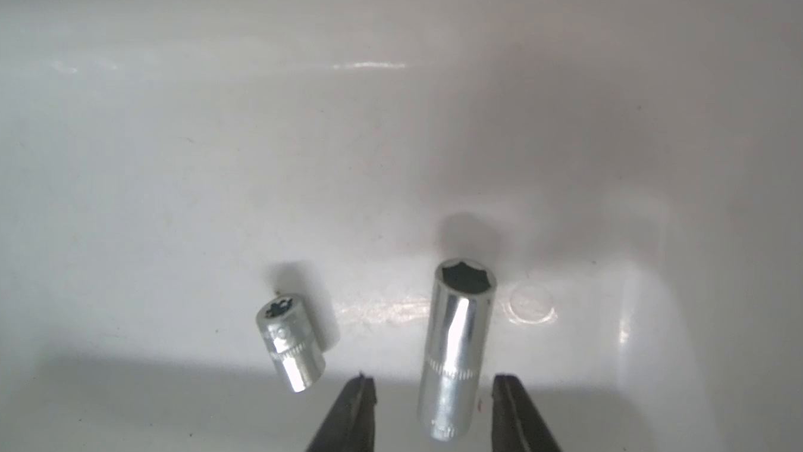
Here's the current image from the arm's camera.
Q1. To grasp the long socket at (453, 352), what opening width is needed in centimeters? Answer in JSON.
A1. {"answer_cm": 1.6}

Q2. Quick question, how long is the long socket at (453, 352) in centimeters? Answer in JSON.
A2. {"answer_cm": 4.9}

Q3. Now find how far the short socket at (289, 345) is from the long socket at (453, 352). [centimeters] Answer in JSON.
A3. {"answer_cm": 5.5}

Q4. Tell me how far into the scene the short socket at (289, 345) sits, measured from the camera. [centimeters] Answer in JSON.
A4. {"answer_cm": 12.6}

